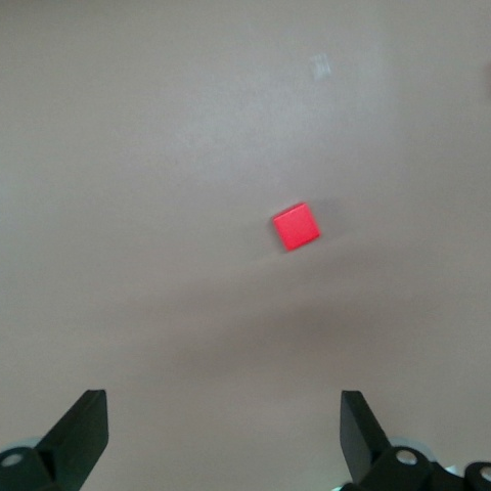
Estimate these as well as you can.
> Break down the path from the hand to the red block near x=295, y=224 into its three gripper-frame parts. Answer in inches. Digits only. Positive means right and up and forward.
[2.7, 2.5, 14.4]
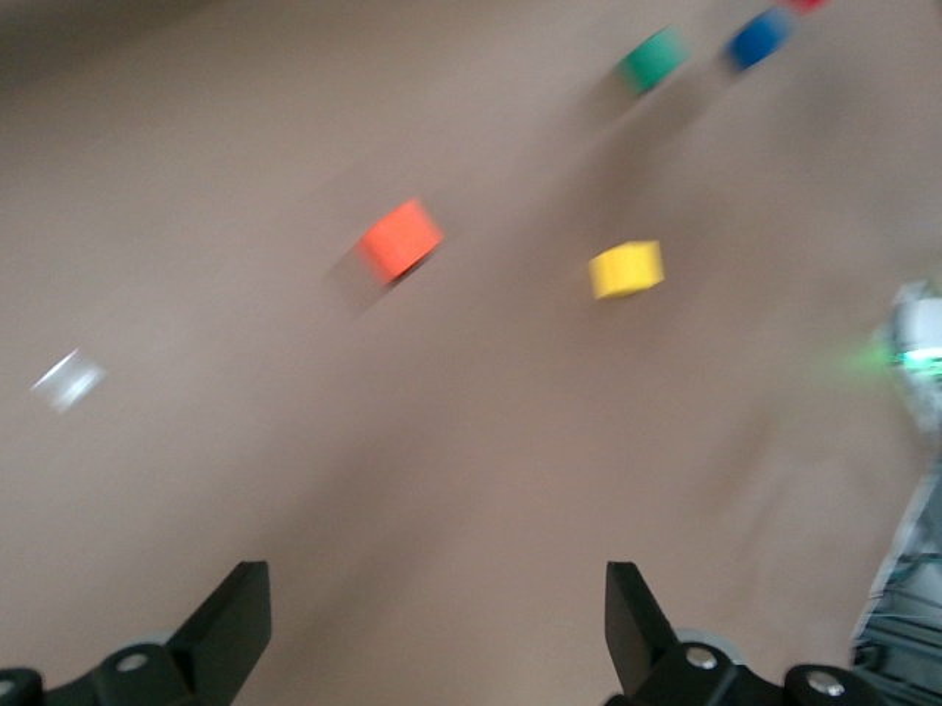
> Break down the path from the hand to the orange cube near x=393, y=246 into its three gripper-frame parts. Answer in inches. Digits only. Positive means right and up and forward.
[-2.6, 5.3, 14.9]
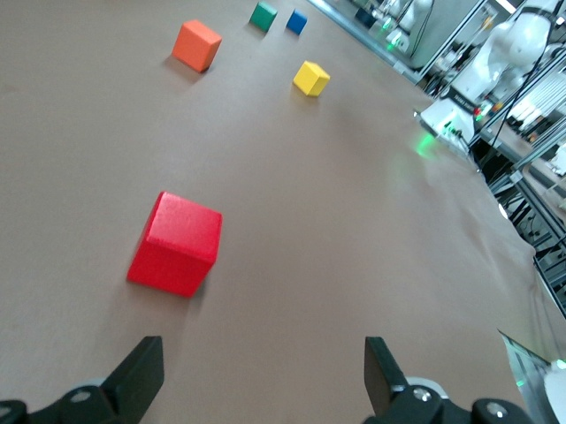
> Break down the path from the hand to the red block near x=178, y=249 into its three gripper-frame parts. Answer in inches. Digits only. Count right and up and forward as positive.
[-2.4, 1.4, 2.5]
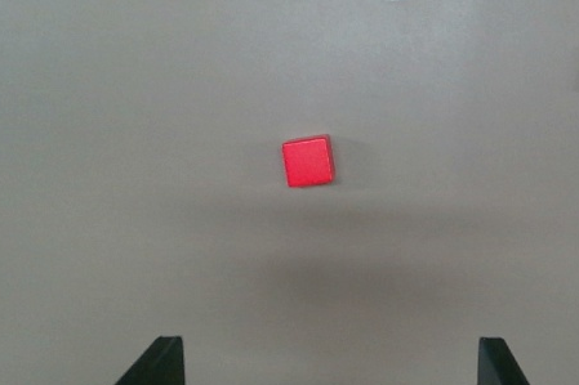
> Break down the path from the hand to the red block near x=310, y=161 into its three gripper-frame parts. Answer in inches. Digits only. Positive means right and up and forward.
[-1.9, 1.1, 15.0]
